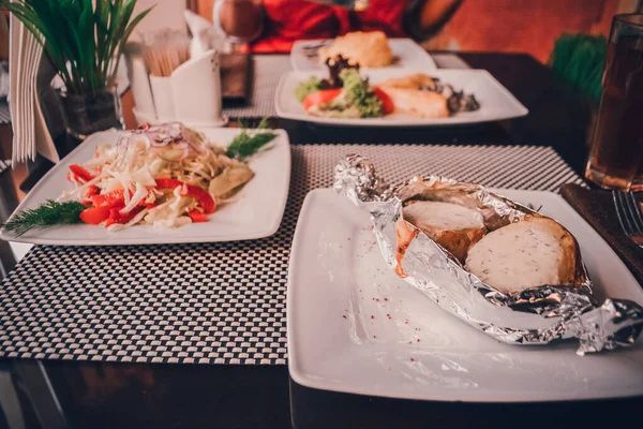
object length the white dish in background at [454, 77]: 277 millimeters.
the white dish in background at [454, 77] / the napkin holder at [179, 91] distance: 330 millimeters.
